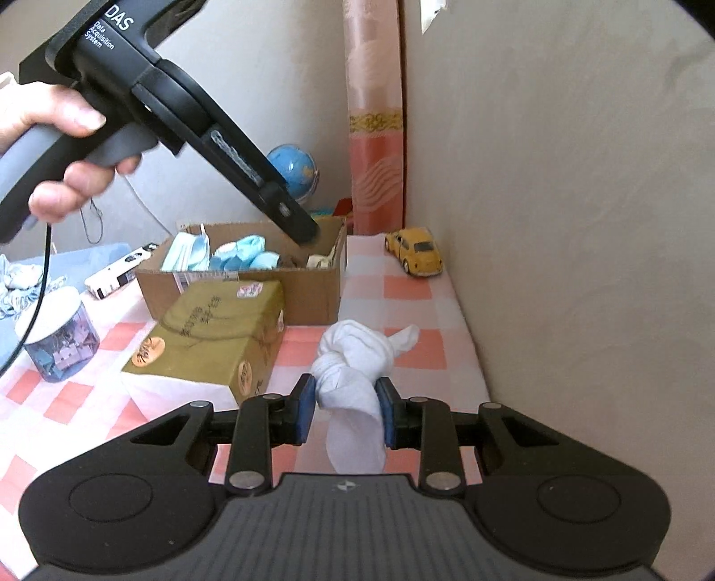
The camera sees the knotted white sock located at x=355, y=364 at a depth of fourteen centimetres.
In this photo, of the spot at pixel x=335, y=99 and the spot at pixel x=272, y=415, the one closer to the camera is the spot at pixel x=272, y=415.
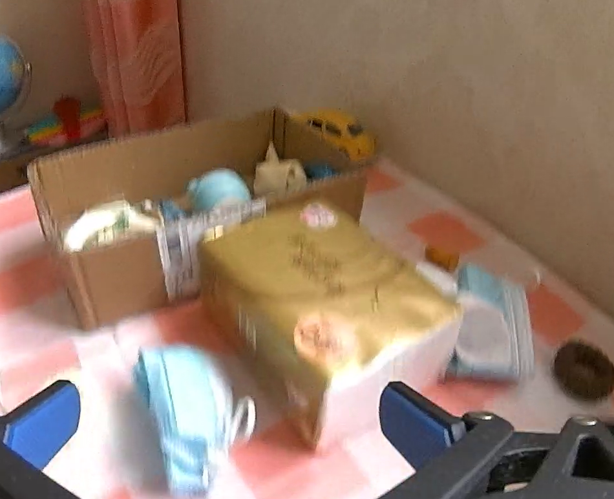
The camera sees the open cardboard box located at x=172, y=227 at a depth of twenty-eight centimetres.
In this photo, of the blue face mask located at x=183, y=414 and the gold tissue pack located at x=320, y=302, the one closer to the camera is the blue face mask.
